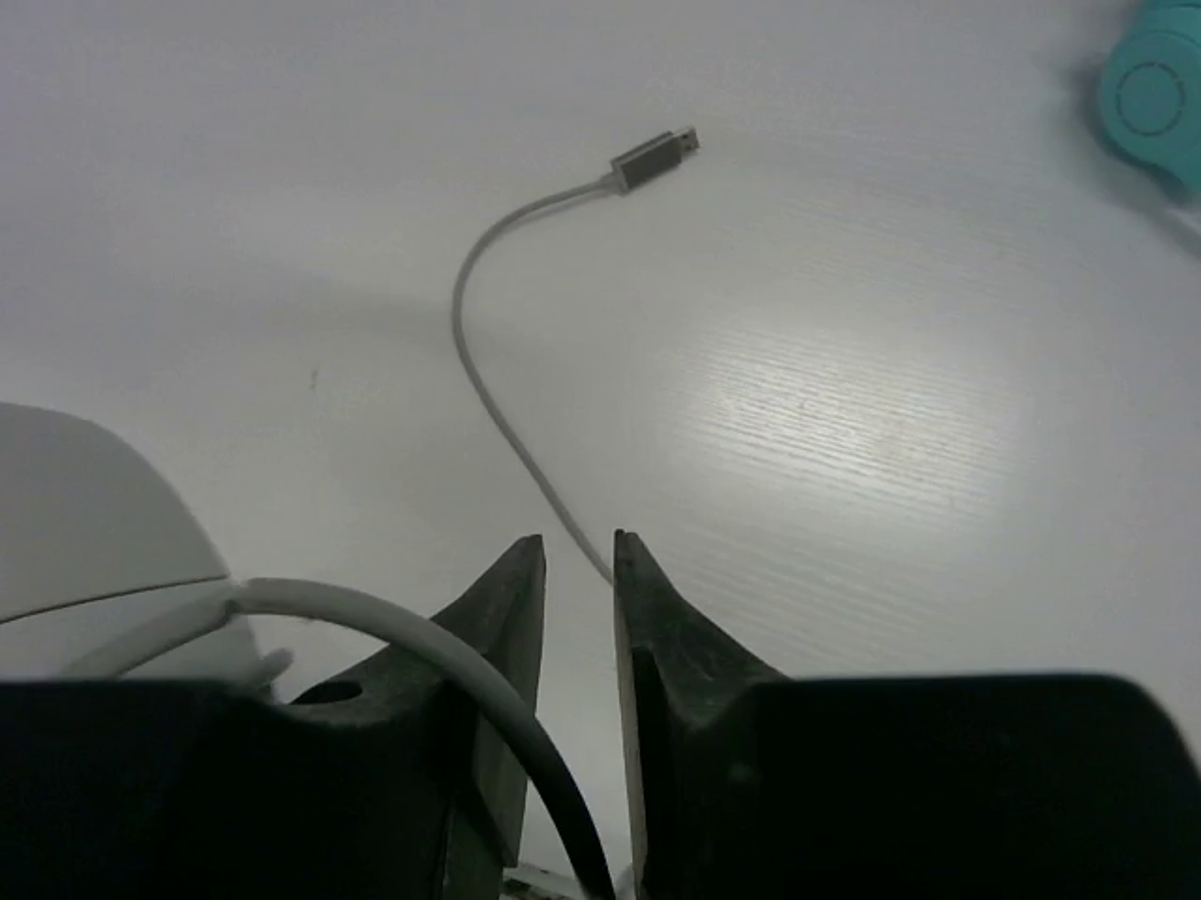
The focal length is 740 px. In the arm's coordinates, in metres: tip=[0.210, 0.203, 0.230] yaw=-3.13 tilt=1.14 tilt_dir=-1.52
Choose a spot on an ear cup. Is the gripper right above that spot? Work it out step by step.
Ear cup: at (1149, 94)
Where the gripper would land: (639, 609)
Gap right in the image ≈ 0.244 m
Gap up in the image ≈ 0.226 m
Image right, in the arm's axes = (cos(yaw), sin(yaw)) = (cos(-3.13), sin(-3.13)) = (-1.000, -0.012)
Image up, in the arm's axes = (-sin(yaw), cos(yaw)) = (0.012, -1.000)
Move = gap right · image right + gap up · image up = 0.244 · (-1.000, -0.012) + 0.226 · (0.012, -1.000) = (-0.241, -0.229) m
Target = tip + move = (0.210, 0.203) + (-0.241, -0.229) = (-0.031, -0.026) m
Length of the move = √((-0.241)² + (-0.229)²) = 0.332 m
Lined up (within 0.02 m)? 0.332 ≥ 0.02, so no
